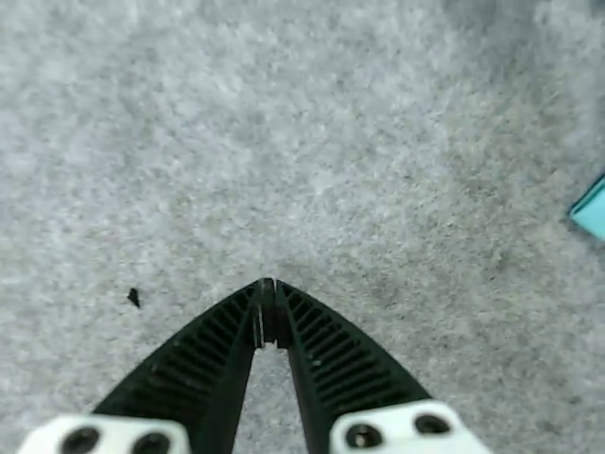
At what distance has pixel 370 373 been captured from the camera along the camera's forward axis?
90 millimetres

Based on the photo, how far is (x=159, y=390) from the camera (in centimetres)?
8.5

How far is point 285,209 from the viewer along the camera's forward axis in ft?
0.63

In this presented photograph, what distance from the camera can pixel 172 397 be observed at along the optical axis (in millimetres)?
84

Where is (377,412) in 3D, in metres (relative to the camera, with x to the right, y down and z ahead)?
(0.015, 0.034, 0.076)

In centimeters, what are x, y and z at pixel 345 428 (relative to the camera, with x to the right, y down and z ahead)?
(0.9, 3.5, 7.3)

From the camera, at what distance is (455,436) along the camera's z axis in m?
0.07

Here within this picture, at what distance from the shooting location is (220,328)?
0.10 metres

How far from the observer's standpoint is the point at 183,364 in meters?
0.09

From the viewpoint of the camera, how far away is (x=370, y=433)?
0.243 ft

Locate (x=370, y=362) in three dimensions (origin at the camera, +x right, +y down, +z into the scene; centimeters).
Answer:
(1.7, 3.0, 9.3)

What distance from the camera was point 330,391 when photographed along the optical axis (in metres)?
0.09
